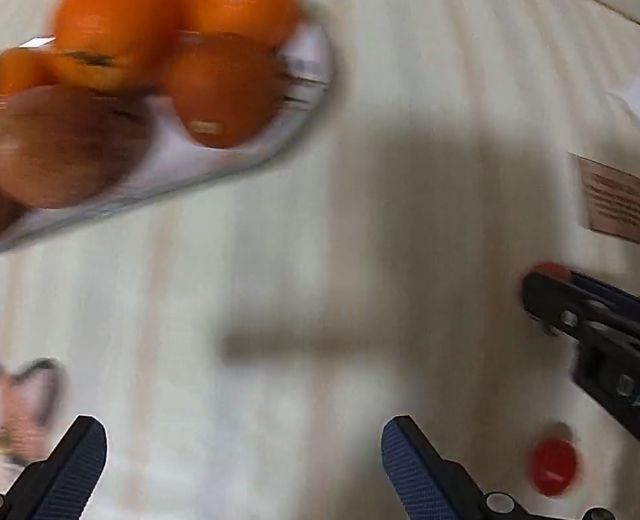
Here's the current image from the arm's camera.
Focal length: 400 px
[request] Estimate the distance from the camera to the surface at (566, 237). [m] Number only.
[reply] 0.195
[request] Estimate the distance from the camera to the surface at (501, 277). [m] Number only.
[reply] 0.188
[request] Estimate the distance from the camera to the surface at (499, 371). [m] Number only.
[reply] 0.176
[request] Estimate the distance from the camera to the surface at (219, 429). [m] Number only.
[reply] 0.166
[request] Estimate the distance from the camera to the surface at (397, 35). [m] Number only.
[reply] 0.227
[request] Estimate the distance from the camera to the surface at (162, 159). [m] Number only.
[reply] 0.190
